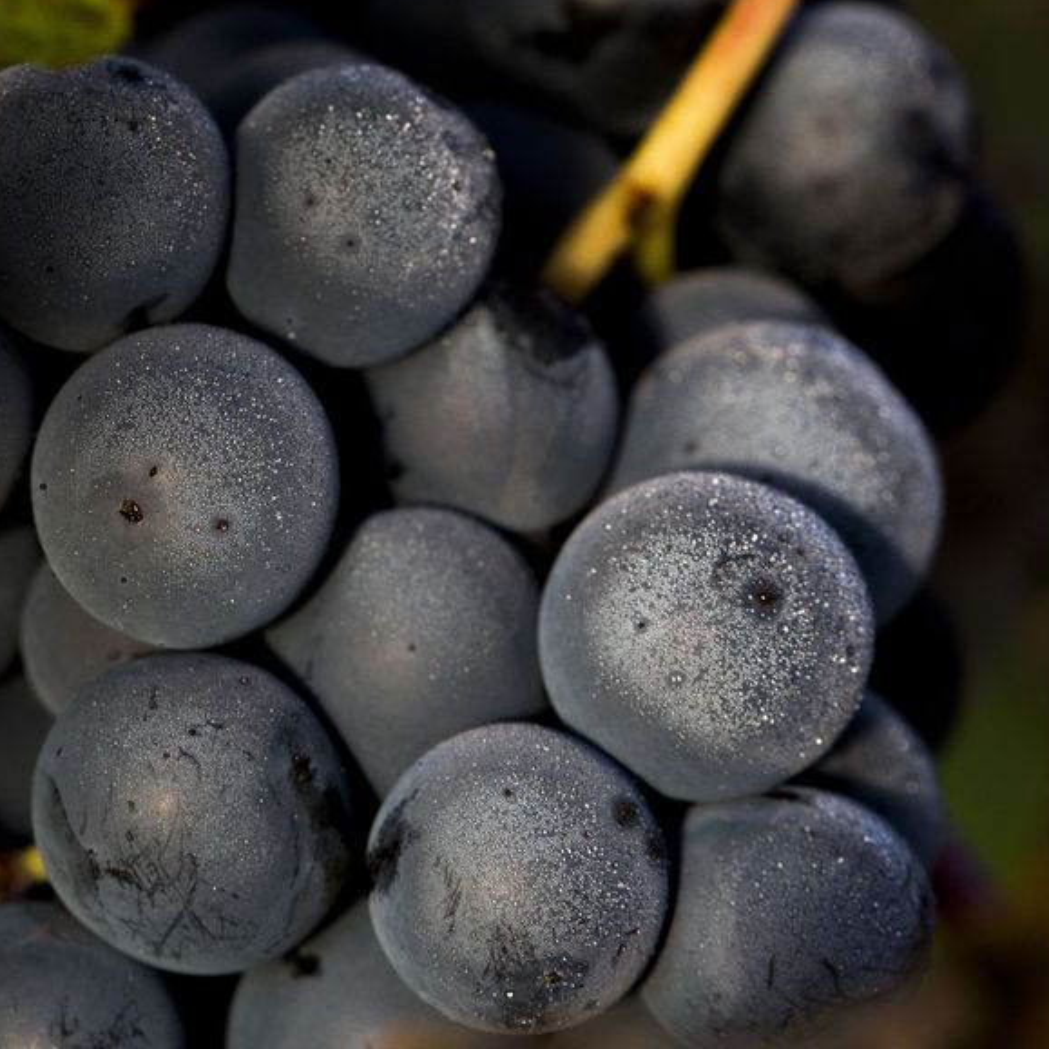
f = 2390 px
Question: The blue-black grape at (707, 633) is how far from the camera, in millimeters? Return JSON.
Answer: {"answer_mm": 104}

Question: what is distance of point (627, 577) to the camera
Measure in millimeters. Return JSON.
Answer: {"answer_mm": 106}

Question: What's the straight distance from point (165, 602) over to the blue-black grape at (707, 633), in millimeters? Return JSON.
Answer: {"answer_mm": 24}

